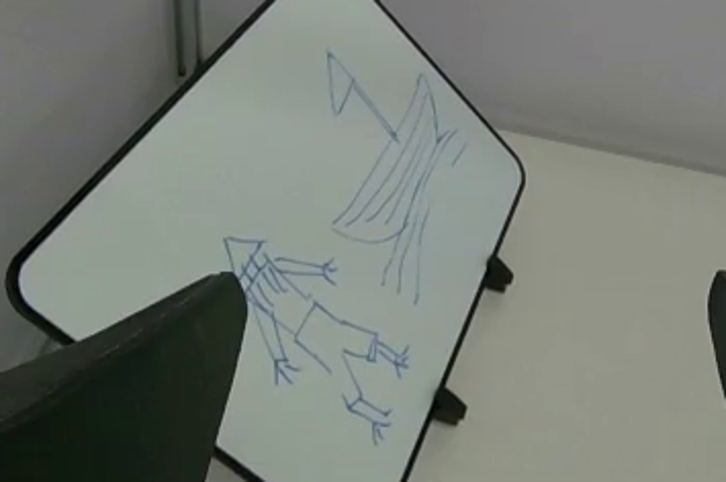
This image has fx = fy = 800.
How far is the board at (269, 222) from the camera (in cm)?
59.6
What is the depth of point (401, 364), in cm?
61.3
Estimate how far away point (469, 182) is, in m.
0.745
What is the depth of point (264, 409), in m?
0.517
